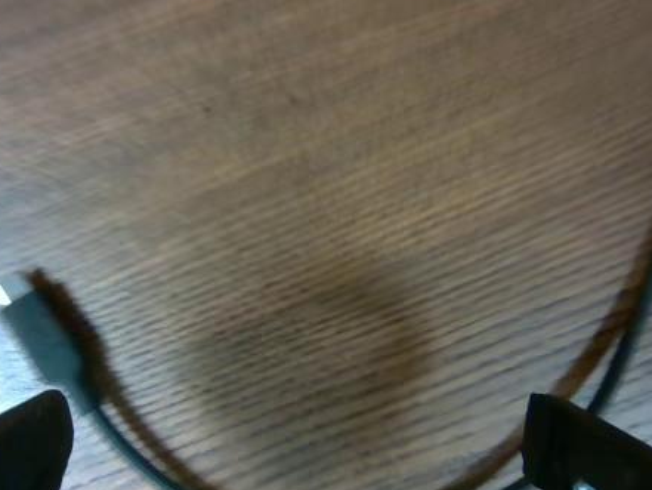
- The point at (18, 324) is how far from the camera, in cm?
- around 12.4 centimetres
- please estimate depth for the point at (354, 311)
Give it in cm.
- around 12.7 centimetres
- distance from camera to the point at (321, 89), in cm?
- around 13.1 centimetres
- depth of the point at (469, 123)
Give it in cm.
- around 13.1 centimetres
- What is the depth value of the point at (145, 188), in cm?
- around 12.8 centimetres
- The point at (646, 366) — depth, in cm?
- around 12.8 centimetres
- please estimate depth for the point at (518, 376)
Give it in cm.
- around 12.7 centimetres
